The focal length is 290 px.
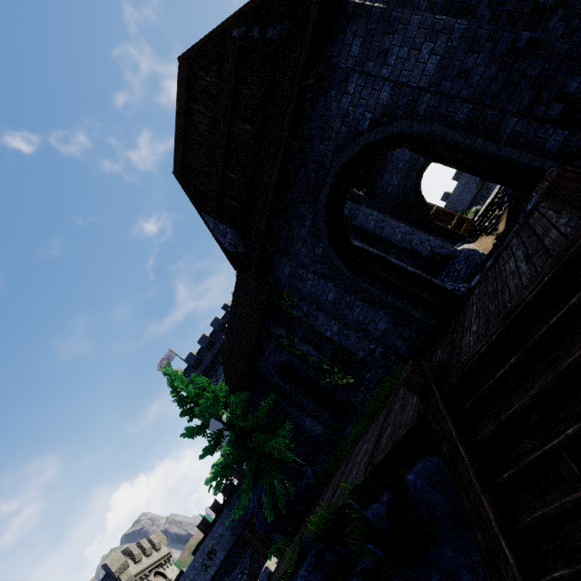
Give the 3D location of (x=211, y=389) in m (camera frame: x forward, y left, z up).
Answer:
(13.59, 3.67, -4.65)

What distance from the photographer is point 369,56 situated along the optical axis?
5488mm

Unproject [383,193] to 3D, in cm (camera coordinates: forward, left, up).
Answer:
(1708, -547, 568)

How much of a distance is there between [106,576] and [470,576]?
4025 centimetres

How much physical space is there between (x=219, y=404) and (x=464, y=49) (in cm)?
1475

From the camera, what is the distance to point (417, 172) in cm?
1557

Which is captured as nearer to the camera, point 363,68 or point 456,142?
point 456,142

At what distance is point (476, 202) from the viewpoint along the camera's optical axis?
122 feet

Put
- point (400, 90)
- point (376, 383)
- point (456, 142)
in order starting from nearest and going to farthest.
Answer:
point (456, 142) < point (400, 90) < point (376, 383)

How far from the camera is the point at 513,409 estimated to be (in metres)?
3.09

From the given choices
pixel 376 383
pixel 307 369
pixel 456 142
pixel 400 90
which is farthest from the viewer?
pixel 307 369

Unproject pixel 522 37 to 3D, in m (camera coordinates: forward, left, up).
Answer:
(4.40, -3.51, 3.83)

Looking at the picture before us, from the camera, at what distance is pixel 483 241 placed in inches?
540

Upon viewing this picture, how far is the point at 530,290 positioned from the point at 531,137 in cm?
318

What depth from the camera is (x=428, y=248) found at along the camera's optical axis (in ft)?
45.3

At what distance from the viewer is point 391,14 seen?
5.10 meters

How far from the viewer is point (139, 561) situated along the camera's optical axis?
31.0 meters

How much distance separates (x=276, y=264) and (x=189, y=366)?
99.4ft

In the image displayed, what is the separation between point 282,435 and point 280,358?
3423 millimetres

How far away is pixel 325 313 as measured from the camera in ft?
26.6

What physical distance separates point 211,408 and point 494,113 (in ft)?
45.6

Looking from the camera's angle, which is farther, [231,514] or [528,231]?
[231,514]

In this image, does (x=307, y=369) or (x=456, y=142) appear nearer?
(x=456, y=142)
